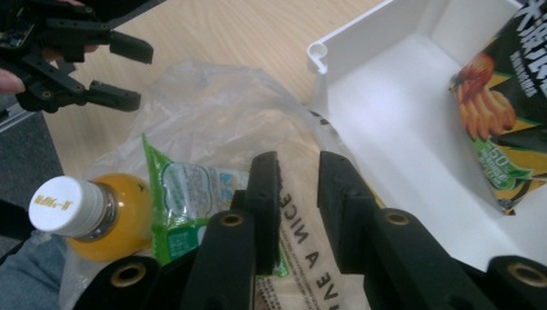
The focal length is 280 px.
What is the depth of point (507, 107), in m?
0.23
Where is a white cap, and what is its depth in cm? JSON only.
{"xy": [67, 206], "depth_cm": 14.3}
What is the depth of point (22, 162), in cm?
103.9
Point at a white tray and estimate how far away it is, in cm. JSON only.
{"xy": [386, 61], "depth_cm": 34.5}
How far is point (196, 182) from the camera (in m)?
0.20
